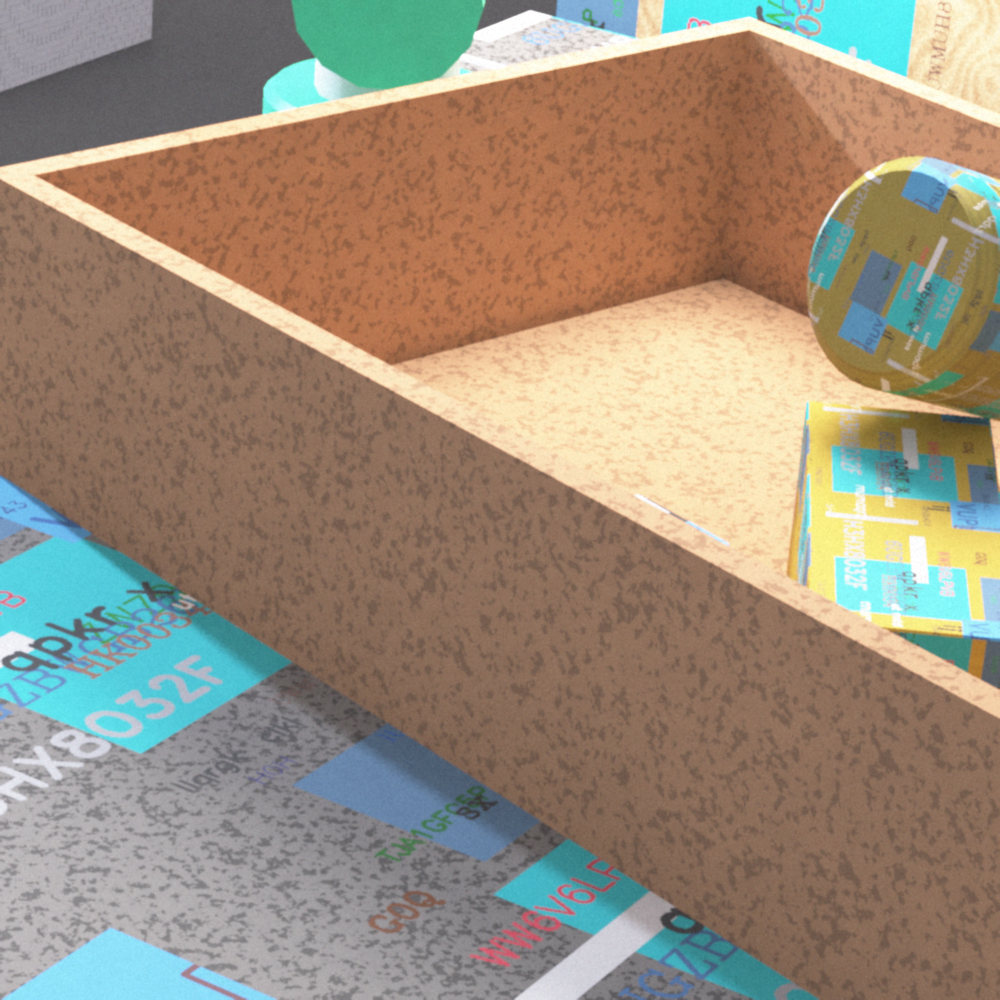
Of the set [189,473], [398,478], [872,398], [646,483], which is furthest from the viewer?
[872,398]

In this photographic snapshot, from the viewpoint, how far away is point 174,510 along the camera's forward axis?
1274 mm

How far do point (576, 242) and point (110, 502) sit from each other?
0.304 meters

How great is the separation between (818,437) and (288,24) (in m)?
3.786

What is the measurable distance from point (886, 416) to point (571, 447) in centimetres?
17.2

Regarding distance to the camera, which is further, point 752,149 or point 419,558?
point 752,149

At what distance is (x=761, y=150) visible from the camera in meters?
1.560

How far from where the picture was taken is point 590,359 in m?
1.500

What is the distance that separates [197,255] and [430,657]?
0.899 feet

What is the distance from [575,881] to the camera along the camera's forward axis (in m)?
1.117

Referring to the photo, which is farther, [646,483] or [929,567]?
[646,483]

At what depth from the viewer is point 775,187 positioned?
5.113 ft

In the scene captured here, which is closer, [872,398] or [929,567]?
[929,567]

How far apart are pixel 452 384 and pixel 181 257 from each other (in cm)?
23.5

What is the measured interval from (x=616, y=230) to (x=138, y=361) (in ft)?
1.088

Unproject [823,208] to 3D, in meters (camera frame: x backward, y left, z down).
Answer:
(-1.539, -0.141, -0.127)

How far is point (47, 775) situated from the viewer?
115.4 centimetres

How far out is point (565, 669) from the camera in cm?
112.3

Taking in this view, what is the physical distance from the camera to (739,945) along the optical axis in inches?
42.84

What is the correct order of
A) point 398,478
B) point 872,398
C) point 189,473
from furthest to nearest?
1. point 872,398
2. point 189,473
3. point 398,478

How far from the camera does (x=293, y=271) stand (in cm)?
142.3

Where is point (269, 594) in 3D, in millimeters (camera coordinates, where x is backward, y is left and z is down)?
(-1240, 81, 33)

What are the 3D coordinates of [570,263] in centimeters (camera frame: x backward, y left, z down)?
(-152.8, -3.0, -10.2)
